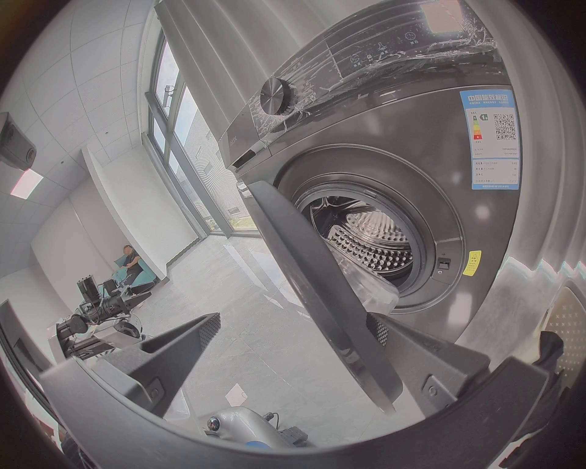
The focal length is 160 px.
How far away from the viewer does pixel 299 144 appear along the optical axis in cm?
24.2

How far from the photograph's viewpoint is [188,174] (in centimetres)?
213.4

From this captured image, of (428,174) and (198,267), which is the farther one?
(198,267)

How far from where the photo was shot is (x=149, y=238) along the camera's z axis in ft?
8.46

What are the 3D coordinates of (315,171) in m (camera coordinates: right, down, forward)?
(0.039, -0.110, 0.267)

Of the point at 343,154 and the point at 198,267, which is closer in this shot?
the point at 343,154

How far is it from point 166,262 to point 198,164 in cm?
234.7

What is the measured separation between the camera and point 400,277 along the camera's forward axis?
13.55 inches

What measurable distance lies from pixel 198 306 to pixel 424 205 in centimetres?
170.3

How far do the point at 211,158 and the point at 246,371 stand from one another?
2.12 metres

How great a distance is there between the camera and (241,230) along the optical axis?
2.52 metres

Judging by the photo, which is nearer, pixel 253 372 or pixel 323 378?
pixel 323 378

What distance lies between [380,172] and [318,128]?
0.358ft

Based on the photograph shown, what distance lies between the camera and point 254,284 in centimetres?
121.2

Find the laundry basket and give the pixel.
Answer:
(567,318)

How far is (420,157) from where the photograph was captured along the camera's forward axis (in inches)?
5.67

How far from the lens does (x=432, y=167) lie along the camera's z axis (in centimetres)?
14.1

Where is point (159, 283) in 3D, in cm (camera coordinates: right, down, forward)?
(-254.5, 93.1, 239.5)
